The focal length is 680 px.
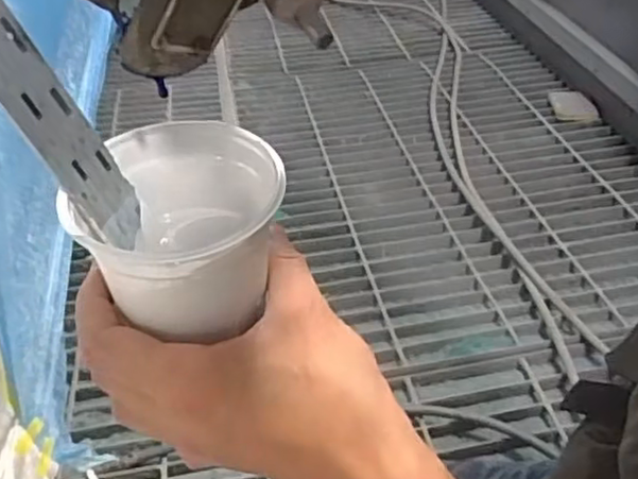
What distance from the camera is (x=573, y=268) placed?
3.929 feet

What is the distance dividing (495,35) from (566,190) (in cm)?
80.8

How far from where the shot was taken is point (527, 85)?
1756mm

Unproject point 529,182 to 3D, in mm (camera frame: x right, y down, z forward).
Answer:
(451, -123, 1427)

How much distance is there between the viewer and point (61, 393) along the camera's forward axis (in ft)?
2.828

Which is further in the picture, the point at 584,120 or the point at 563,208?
the point at 584,120

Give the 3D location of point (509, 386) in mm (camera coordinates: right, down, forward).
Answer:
(285, 219, 1014)

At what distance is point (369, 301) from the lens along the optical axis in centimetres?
116.8

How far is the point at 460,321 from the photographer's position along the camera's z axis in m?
1.117

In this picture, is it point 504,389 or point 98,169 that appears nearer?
point 98,169

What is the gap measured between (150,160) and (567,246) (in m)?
1.089

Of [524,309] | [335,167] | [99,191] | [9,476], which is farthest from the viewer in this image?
[335,167]

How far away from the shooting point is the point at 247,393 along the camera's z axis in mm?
259

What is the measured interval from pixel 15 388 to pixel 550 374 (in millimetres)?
732

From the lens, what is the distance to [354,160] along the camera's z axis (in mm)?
1510

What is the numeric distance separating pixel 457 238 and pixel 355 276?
222 millimetres

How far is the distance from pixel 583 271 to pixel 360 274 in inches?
15.66

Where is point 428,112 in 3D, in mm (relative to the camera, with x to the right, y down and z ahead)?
(279, -324, 1700)

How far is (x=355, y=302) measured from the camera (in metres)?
1.169

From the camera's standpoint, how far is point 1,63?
0.808ft

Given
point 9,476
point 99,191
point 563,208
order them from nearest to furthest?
point 99,191, point 9,476, point 563,208

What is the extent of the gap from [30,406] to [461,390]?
58.6 cm

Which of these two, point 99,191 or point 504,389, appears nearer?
point 99,191
